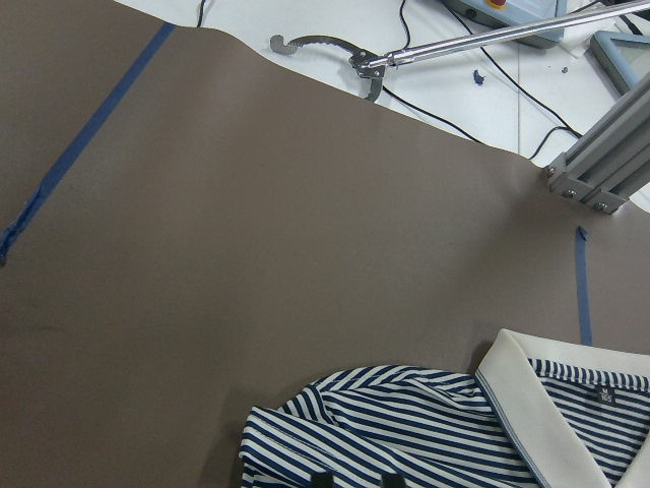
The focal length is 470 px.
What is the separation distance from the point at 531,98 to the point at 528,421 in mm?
543

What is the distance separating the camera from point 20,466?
0.230 meters

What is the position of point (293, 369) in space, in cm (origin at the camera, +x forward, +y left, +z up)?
(28.9, 2.0, -7.5)

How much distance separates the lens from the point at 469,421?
30.2 centimetres

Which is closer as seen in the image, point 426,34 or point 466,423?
point 466,423

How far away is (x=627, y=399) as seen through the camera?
0.344m

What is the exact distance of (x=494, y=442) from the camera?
0.299 meters

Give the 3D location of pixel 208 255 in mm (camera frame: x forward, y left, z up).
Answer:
(313, 78, -6)

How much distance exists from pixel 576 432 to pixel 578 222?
0.633 ft

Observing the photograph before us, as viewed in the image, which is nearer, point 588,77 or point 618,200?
point 618,200

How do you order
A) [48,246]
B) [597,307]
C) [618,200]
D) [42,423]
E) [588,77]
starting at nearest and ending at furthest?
1. [42,423]
2. [48,246]
3. [597,307]
4. [618,200]
5. [588,77]

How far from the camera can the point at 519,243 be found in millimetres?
395

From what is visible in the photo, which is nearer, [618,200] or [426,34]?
[618,200]

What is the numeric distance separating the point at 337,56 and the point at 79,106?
1.205ft

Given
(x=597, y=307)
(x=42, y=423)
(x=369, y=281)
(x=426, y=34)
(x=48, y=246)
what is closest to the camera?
(x=42, y=423)

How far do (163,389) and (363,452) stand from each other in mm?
119

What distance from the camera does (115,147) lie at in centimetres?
33.6

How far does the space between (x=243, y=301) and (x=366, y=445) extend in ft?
0.376

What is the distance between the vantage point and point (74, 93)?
351 millimetres

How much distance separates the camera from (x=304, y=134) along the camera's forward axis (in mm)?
392

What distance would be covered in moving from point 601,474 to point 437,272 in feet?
0.546

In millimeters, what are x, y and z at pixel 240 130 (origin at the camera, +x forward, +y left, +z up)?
(375, 68, 92)

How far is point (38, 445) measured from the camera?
236mm
